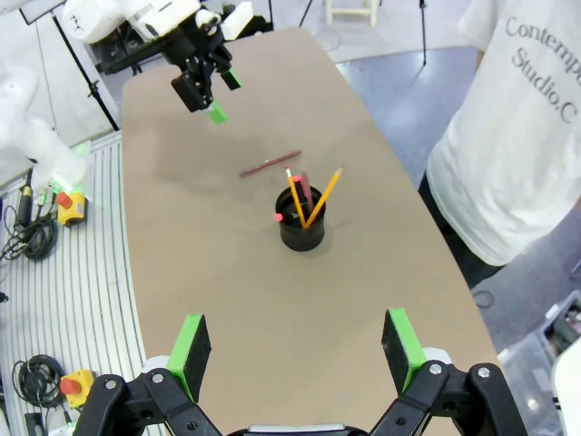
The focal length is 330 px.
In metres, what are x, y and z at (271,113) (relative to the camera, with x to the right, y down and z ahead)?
(-0.045, -0.270, 0.760)

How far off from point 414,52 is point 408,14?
0.64m

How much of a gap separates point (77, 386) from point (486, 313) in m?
1.66

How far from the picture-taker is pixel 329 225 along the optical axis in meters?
0.62

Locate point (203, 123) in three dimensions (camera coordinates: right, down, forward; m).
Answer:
(-0.212, -0.252, 0.764)

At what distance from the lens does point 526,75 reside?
39.1 centimetres

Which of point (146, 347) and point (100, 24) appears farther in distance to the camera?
point (146, 347)

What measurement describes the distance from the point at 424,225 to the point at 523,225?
0.21 metres

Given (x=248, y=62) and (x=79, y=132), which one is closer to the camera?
(x=248, y=62)

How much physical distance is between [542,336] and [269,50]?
167.3 centimetres

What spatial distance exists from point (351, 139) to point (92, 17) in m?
0.57

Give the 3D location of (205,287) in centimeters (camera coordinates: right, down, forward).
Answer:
(-15.6, 11.2, 58.6)

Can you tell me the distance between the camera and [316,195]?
1.807ft

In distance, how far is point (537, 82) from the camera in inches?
14.68

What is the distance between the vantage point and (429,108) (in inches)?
78.27

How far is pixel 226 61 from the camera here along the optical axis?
0.49 m

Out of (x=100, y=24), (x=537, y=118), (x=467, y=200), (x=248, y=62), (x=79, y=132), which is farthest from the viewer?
(x=79, y=132)

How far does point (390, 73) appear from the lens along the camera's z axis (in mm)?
2157

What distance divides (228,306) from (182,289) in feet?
0.32

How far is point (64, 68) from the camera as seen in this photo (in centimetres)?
97.8

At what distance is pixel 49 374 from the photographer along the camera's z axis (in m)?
0.61

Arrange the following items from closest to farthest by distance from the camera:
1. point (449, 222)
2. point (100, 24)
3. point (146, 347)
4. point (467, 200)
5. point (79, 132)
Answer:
point (100, 24)
point (146, 347)
point (467, 200)
point (449, 222)
point (79, 132)

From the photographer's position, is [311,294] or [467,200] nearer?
[311,294]
